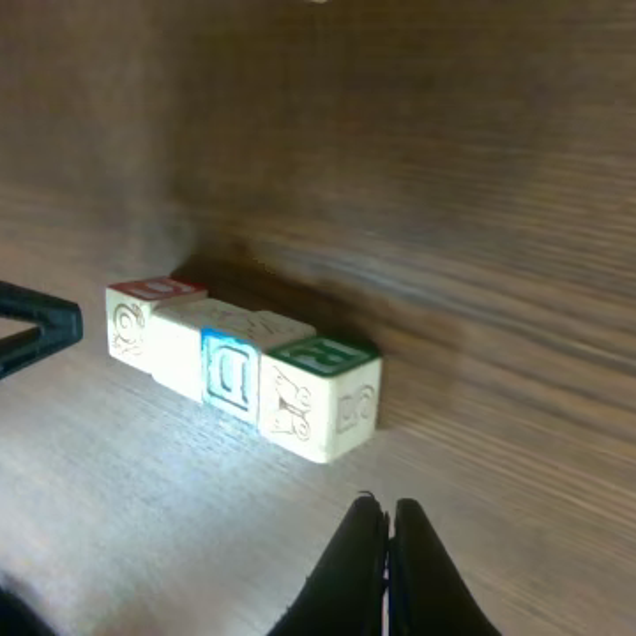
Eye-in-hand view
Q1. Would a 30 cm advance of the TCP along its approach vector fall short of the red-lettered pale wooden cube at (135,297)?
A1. No

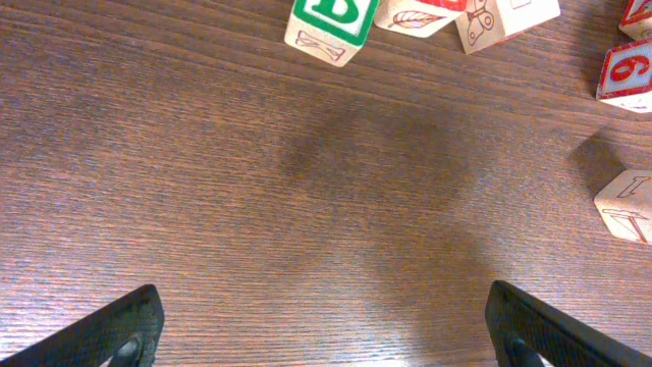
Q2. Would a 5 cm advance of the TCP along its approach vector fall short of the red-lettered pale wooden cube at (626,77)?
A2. Yes

